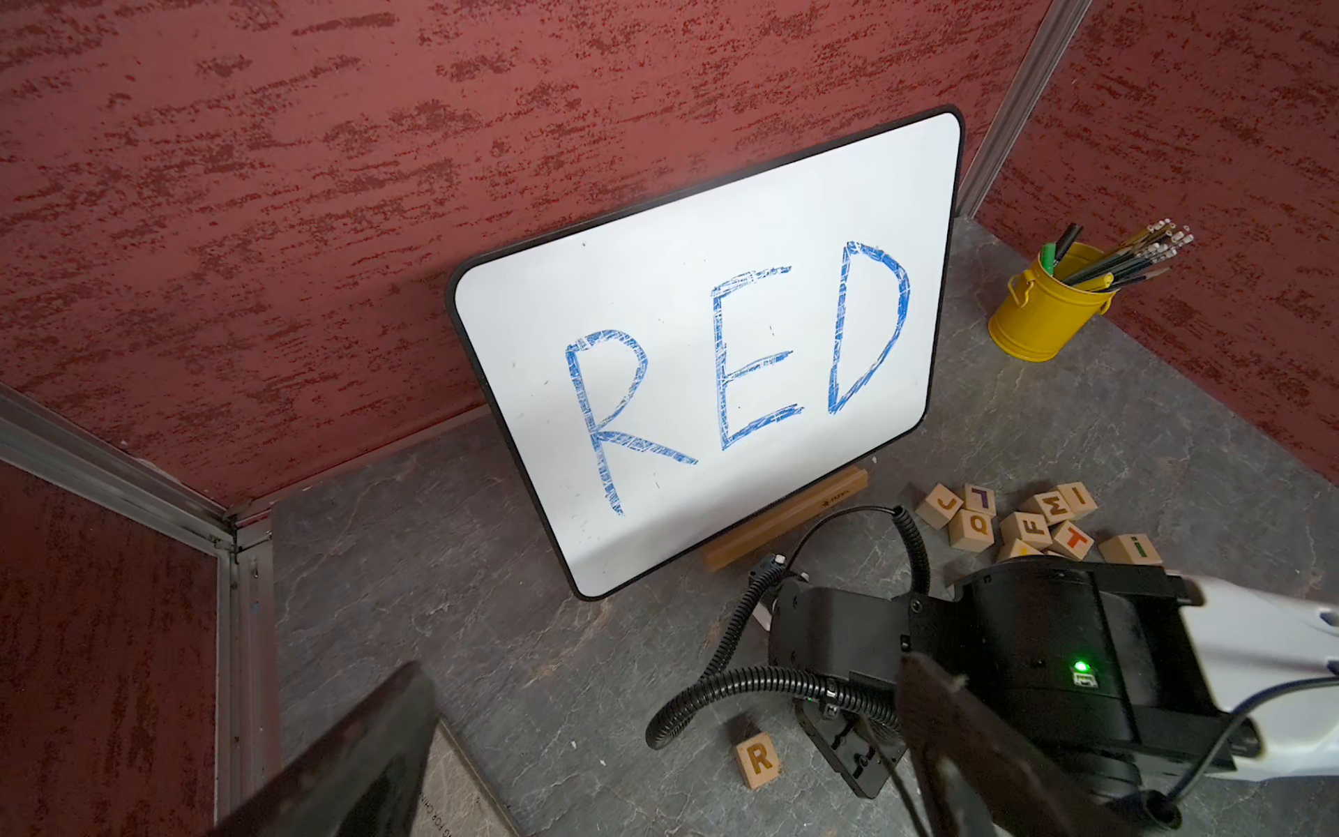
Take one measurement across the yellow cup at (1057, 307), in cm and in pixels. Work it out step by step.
True size ≈ 9.7 cm
Edge pixels: (1024, 270), (1077, 330)
Apparent size = √((1077 − 1024)² + (330 − 270)²) = 80 px
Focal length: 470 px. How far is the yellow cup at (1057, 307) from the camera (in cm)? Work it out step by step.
Depth = focal length × true size / apparent size = 470 × 9.7 / 80 = 57.0 cm
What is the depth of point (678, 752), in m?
0.412
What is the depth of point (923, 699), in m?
0.085
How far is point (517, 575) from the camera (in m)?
0.495
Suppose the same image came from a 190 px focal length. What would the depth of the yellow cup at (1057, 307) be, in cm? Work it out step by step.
Depth = focal length × true size / apparent size = 190 × 9.7 / 80 = 23.0 cm
